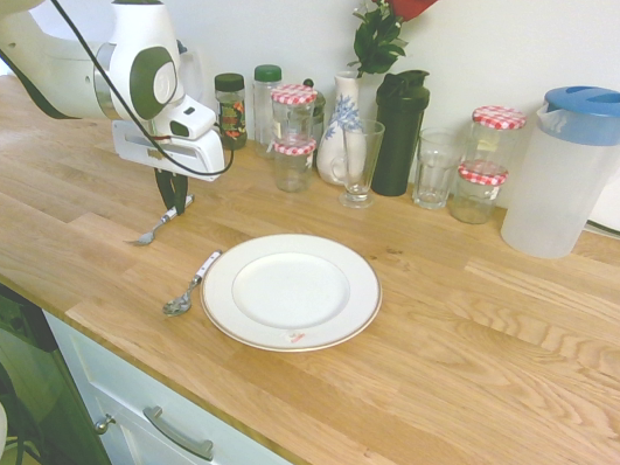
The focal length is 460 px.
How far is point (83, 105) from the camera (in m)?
0.585
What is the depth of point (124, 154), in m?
0.792
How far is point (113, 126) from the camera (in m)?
0.760
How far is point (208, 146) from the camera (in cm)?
70.6
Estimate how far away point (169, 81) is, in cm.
61.2
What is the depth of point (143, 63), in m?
0.561
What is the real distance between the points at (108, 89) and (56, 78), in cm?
6.7
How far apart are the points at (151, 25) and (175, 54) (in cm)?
5.9
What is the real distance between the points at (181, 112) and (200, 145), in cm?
5.5
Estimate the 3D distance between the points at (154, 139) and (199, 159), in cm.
7.5
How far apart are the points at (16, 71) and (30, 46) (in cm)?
4.1
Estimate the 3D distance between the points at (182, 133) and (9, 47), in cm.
23.9
